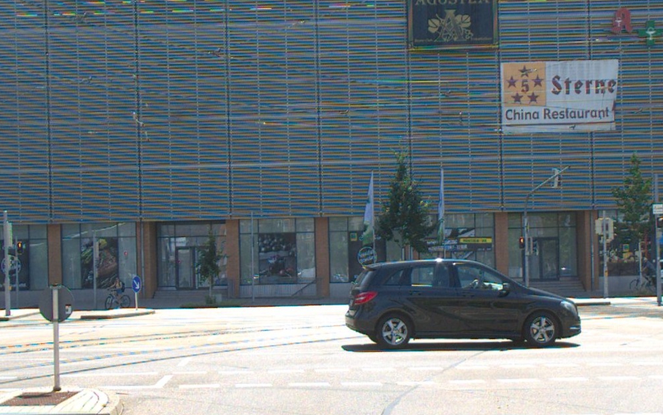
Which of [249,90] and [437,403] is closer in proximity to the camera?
[437,403]

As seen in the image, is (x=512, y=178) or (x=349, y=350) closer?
(x=349, y=350)

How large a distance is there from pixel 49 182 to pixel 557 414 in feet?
185

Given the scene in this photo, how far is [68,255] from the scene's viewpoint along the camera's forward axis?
64.2m

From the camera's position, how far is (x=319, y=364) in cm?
1659

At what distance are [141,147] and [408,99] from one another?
16149 mm

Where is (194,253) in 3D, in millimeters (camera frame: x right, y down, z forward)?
(-8529, 2735, 66382)

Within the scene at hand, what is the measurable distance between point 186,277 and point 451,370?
170 ft

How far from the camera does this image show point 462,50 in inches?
2513

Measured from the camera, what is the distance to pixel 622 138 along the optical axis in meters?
64.0

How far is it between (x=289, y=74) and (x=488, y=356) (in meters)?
48.1

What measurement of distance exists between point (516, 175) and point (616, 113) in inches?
273

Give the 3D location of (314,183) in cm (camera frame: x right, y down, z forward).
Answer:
(-99, -133, 6382)

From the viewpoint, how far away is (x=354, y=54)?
2527 inches

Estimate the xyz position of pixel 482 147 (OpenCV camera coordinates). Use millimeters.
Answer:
(8926, -3340, 63778)

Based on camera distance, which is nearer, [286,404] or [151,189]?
[286,404]

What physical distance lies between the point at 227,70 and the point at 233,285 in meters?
12.2

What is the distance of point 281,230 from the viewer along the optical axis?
2531 inches

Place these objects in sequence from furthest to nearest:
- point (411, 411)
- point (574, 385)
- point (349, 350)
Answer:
point (349, 350) → point (574, 385) → point (411, 411)

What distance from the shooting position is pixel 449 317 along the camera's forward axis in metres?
19.1

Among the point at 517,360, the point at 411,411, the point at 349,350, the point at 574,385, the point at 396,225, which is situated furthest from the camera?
the point at 396,225

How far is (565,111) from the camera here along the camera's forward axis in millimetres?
63782

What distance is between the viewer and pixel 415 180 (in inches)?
2513
